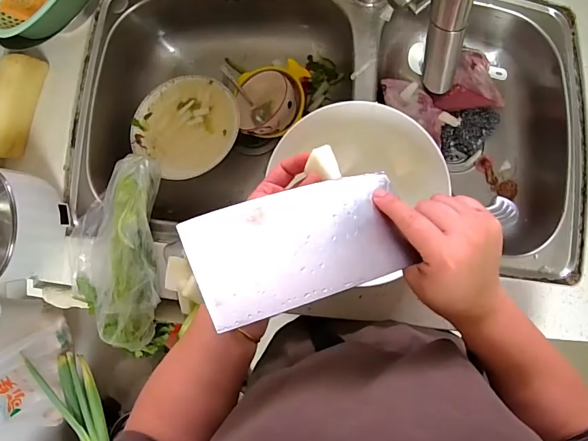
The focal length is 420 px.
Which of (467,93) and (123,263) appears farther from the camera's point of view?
(467,93)

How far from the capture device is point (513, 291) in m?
0.499

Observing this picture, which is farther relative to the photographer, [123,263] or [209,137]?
[209,137]

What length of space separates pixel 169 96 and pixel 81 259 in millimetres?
315

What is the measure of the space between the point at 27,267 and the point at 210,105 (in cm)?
40.9

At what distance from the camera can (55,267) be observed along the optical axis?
57.0 cm

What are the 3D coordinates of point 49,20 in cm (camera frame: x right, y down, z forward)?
(-35.4, -31.5, 50.1)

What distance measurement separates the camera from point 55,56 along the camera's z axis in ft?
1.948

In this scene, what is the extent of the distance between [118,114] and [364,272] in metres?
0.537

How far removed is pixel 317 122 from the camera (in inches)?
18.78

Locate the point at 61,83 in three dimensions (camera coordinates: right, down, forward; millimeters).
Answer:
(-372, -237, 588)

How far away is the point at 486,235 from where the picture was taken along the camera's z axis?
29.6cm

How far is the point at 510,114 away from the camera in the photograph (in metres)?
0.662

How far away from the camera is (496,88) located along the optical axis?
2.192 feet

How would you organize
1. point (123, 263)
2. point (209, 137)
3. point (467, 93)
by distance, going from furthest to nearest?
1. point (209, 137)
2. point (467, 93)
3. point (123, 263)

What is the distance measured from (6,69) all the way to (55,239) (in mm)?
299

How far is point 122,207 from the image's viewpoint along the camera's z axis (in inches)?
21.40

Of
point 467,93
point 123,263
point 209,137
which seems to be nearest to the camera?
point 123,263

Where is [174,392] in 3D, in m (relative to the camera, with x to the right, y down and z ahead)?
(-0.102, 0.145, 0.326)

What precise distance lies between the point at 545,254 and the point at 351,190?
375mm

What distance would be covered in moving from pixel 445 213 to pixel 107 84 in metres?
0.567

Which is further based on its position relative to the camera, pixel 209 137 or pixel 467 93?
pixel 209 137

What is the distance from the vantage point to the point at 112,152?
64.0 centimetres
